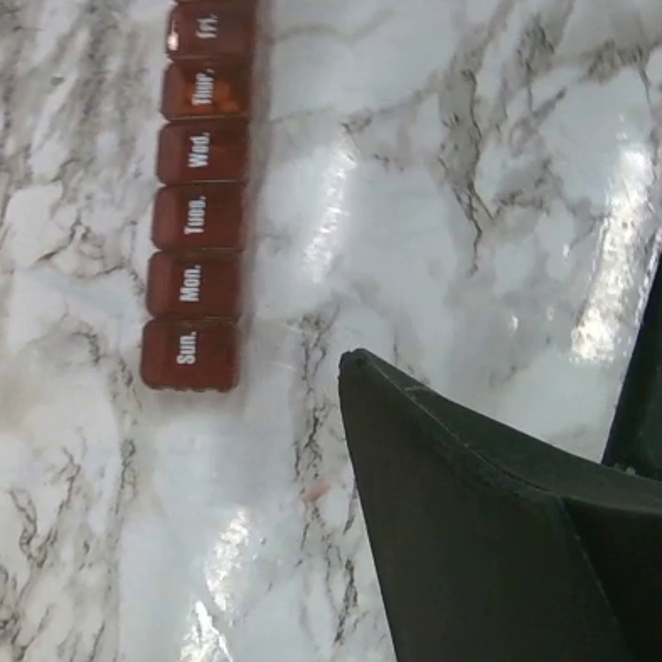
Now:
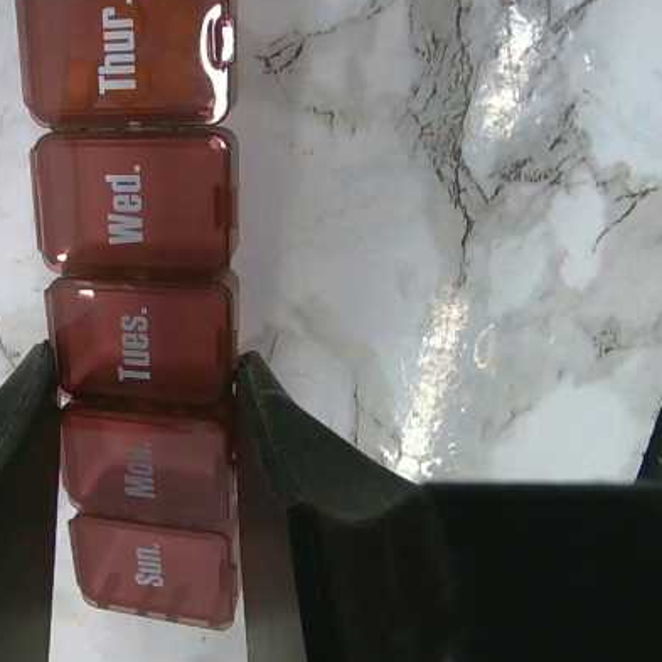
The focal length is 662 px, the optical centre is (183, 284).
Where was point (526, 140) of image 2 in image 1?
[518, 180]
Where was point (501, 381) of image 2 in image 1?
[503, 344]
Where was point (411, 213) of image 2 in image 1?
[439, 223]
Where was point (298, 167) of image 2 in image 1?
[363, 191]
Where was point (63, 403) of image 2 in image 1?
on the gripper
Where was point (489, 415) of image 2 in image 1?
[495, 368]
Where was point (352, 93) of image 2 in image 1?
[401, 147]
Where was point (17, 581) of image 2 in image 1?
on the gripper
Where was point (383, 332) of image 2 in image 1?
[416, 303]
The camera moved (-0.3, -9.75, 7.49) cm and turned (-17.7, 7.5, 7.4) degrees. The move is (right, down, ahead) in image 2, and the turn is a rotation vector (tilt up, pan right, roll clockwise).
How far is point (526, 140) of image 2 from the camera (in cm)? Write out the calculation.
Same point in image 1: (518, 180)
Lens distortion: small
With the camera's turn undone = (518, 180) rotated by (17.7, -7.5, -7.4) degrees = (415, -76)
Disparity in y = -76 - 140 = -216 px
Pixels from centre = -76 - 284 = -360 px
Depth = (focal length * move down - pixels from centre * move ahead) / disparity = (662 * (-9.75) - (-360) * 7.49) / (-216) = (-6454.5 - (-2696.4)) / (-216) = -3758.1 / (-216) = 17.4 cm
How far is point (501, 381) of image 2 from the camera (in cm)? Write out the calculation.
Same point in image 1: (503, 344)
Lens distortion: small
With the camera's turn undone = (503, 344) rotated by (17.7, -7.5, -7.4) degrees = (401, 104)
Disparity in y = 104 - 381 = -277 px
Pixels from centre = 104 - 284 = -180 px
Depth = (focal length * move down - pixels from centre * move ahead) / disparity = (662 * (-9.75) - (-180) * 7.49) / (-277) = (-6454.5 - (-1348.2)) / (-277) = -5106.3 / (-277) = 18.4 cm
